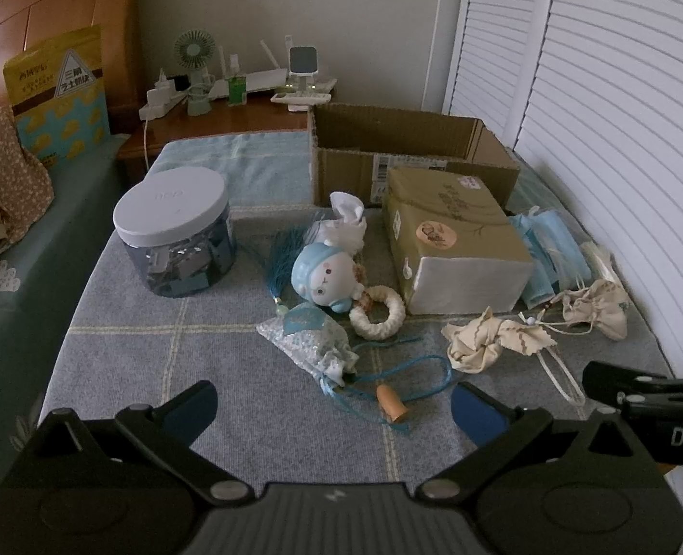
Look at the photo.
**Could you estimate how far the spot at pixel 609,338 is from the camera? Tell me briefly.**
Roughly 10.0 inches.

**Could you estimate how far the spot at pixel 314,42 is from the camera? Tell me briefly.**
I'd say 32.9 inches.

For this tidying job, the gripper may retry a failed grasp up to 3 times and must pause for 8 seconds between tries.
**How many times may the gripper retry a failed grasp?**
It may retry a failed grasp up to 3 times.

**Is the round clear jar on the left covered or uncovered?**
Covered

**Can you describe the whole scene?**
A black gripper faces a table covered with a grey-blue cloth, holding a clear jar, cardboard boxes, a small plush figure, cords, little cloth pouches and blue face masks. Behind it is a brown wooden stand with a small fan and a green bottle. A sofa or bed with a yellow and blue bag is on the left, and white slatted panels are on the right.

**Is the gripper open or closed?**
Open

**Can you tell me which is farther away, the spot at pixel 336,440 or the white lid at 175,231? Tell me briefly.**
The white lid at 175,231 is the farther one.

